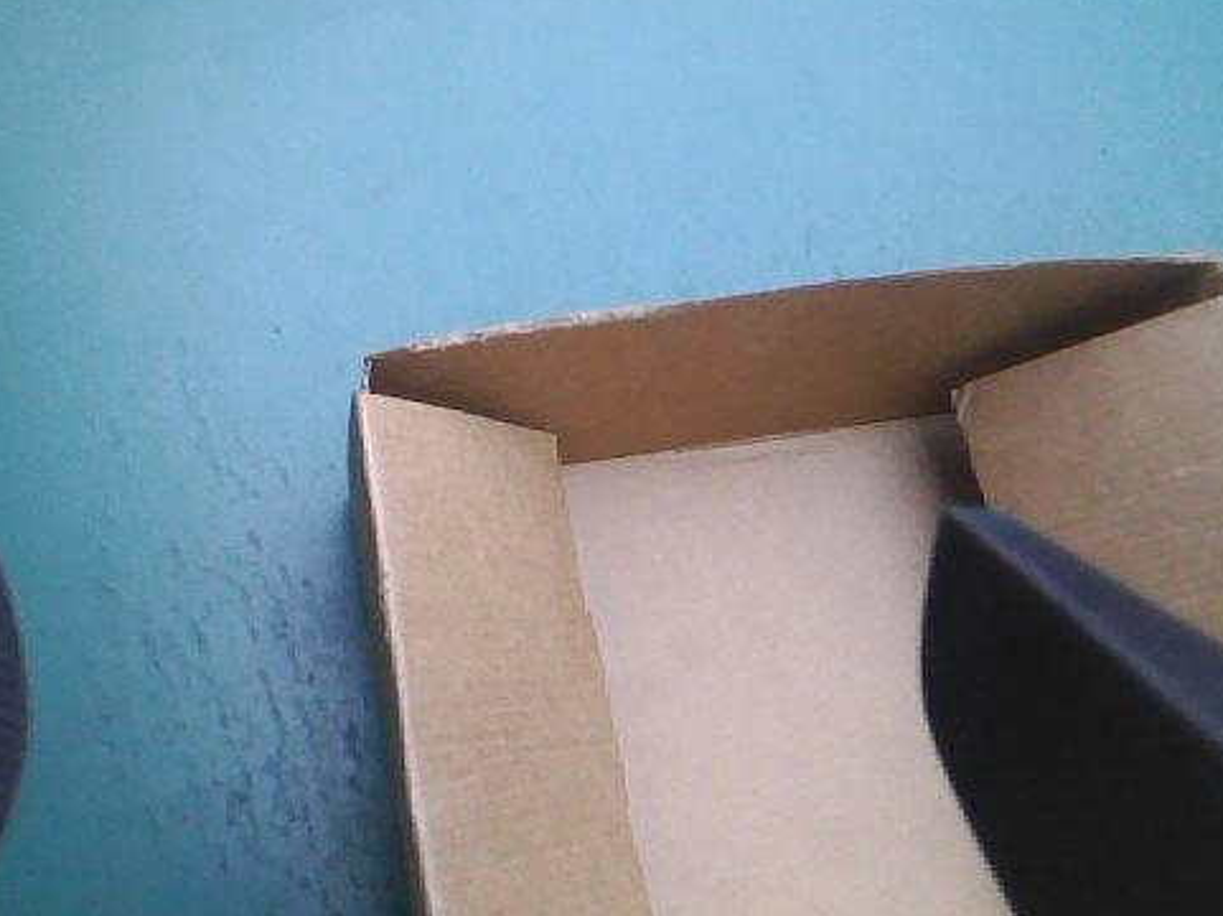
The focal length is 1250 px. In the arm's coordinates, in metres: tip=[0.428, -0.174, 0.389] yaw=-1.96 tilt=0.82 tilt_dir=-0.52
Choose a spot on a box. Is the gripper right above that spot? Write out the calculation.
Box: pixel (647, 522)
Going straight down, the gripper lands at: (336, 821)
Offset right in the picture ≈ 0.110 m
Offset up in the picture ≈ 0.097 m
Picture right, in the arm's axes = (cos(yaw), sin(yaw)) = (cos(-1.96), sin(-1.96)) = (-0.379, -0.925)
Picture up, in the arm's axes = (-sin(yaw), cos(yaw)) = (0.925, -0.379)
Move = offset right × picture right + offset up × picture up = 0.110 × (-0.379, -0.925) + 0.097 × (0.925, -0.379) = (0.048, -0.139) m
Target = tip + move = (0.428, -0.174) + (0.048, -0.139) = (0.476, -0.313) m
Length of the move = √(0.048² + (-0.139)²) = 0.147 m
Lined up (within 0.02 m)? 0.147 ≥ 0.02, so no
